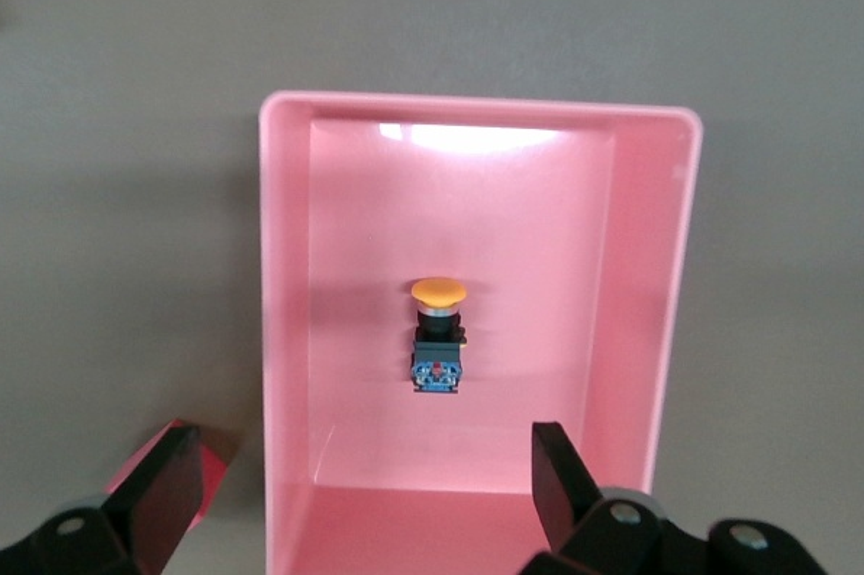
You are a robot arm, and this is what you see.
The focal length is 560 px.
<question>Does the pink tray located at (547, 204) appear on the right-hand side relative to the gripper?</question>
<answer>Yes</answer>
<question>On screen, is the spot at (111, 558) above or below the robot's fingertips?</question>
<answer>Below</answer>
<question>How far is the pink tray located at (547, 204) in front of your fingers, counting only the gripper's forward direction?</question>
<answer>9.9 inches</answer>
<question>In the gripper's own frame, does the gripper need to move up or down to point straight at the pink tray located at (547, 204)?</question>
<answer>Up</answer>
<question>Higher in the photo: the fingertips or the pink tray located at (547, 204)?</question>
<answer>The pink tray located at (547, 204)</answer>
